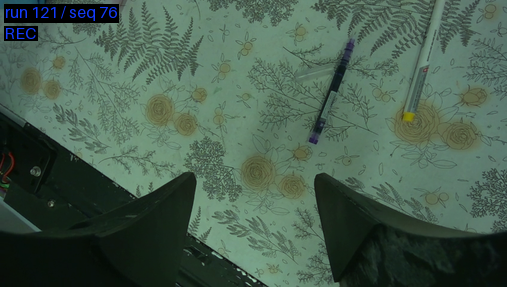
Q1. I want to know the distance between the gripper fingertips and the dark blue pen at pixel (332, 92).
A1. about 16.0 cm

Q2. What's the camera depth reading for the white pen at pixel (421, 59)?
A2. about 24.8 cm

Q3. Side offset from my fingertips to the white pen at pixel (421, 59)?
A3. right 16.1 cm

